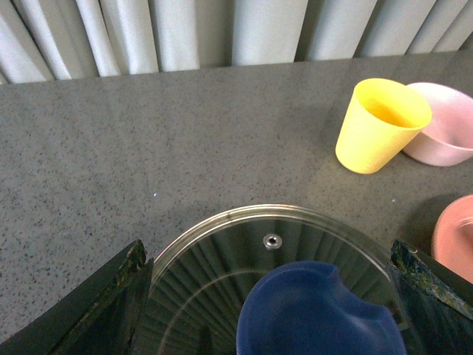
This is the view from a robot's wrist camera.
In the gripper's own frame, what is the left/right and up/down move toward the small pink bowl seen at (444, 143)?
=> Right by 0.220 meters / down by 0.055 meters
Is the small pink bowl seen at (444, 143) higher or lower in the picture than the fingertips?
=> Higher
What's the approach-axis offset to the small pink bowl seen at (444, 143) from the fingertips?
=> 0.220 meters
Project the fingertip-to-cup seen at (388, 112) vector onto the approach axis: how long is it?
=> 0.239 meters
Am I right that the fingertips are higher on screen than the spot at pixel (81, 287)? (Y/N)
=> Y
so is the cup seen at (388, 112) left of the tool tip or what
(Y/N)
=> N
